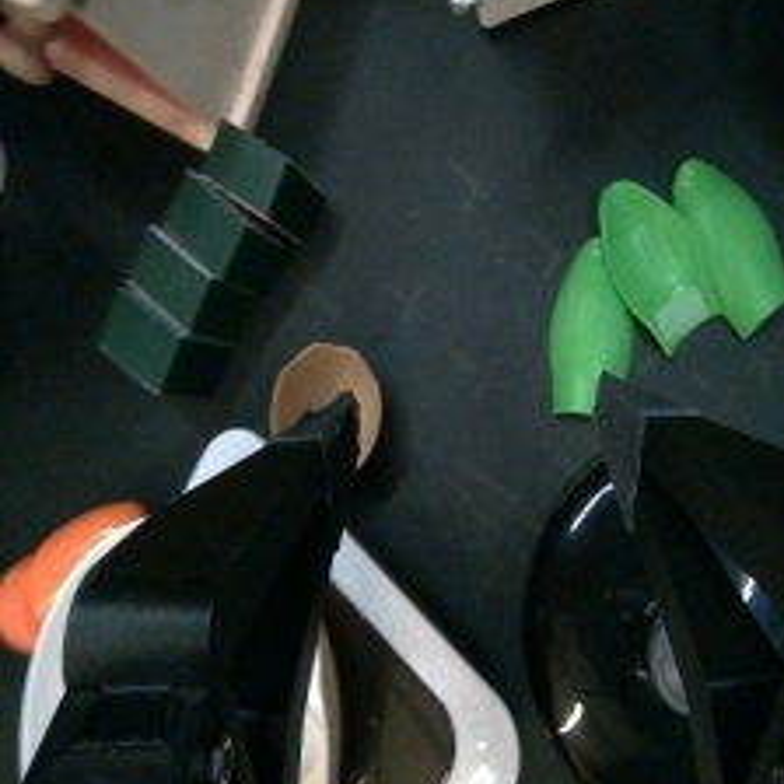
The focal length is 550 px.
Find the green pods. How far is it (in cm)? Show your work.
Pixel: (649, 267)
Opposite edges: (611, 279), (692, 248)
Size in pixels = sqrt((692 - 611)^2 + (279 - 248)^2) = 87 px
Real size ≈ 3.2 cm
Distance from the camera = focal length * real size / size in pixels = 550 * 3.2 / 87 = 20.2 cm
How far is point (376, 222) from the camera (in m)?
0.254
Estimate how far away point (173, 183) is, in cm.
28.0
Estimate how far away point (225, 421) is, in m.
0.259
